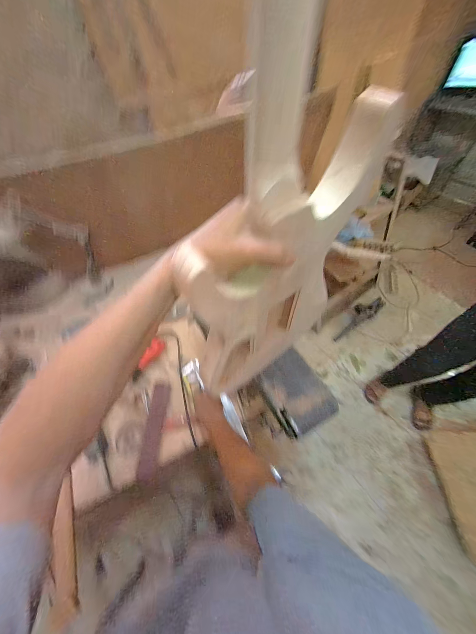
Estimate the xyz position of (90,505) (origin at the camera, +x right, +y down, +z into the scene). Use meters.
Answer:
(-0.384, 0.491, 0.619)

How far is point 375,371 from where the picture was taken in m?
1.441

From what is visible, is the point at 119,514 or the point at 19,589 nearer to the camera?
the point at 19,589

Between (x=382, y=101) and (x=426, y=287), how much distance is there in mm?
1905

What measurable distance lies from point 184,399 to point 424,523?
1.221 m

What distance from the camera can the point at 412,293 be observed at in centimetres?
164.7

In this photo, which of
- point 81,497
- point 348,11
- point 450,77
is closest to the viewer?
point 81,497

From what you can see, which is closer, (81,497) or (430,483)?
(81,497)

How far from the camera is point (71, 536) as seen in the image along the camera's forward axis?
582 millimetres

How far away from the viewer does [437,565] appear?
0.989 metres

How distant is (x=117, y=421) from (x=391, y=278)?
194.1 cm

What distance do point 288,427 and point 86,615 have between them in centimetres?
59.2

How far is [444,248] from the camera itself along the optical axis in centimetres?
159.6

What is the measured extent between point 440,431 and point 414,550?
55.1 cm

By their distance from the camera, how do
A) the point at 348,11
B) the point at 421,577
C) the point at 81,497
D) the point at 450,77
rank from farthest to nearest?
the point at 450,77 → the point at 348,11 → the point at 421,577 → the point at 81,497

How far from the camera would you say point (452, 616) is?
0.939 meters

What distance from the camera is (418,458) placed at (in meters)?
1.132

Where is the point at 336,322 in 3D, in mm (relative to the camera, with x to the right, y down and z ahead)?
(666, 40, 1615)

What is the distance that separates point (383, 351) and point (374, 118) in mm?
1565

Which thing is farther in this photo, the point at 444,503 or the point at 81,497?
the point at 444,503

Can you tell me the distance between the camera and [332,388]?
1.494 meters

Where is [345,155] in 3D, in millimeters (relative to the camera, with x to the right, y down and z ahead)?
(119, -179, 263)

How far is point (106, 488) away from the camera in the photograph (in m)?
0.643
